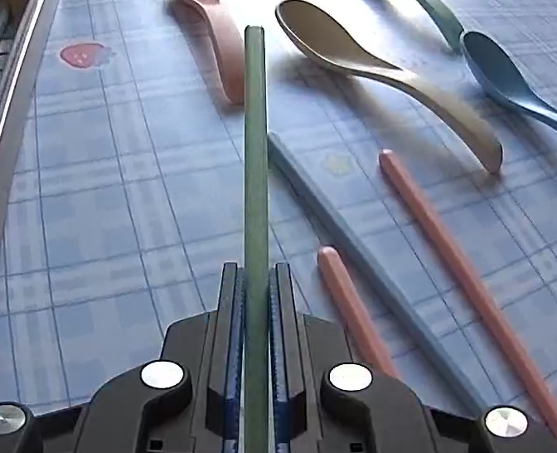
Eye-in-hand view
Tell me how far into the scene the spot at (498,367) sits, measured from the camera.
About 6.8in.

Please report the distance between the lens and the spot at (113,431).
About 2.6in.

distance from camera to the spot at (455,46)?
About 12.0in.

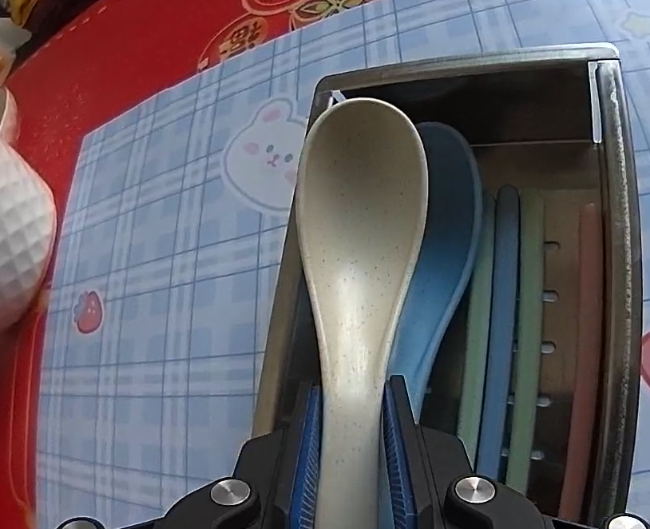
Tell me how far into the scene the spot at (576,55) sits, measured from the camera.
About 4.6in.

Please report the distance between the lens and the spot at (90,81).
About 13.7in.

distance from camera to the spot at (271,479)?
About 3.3in.

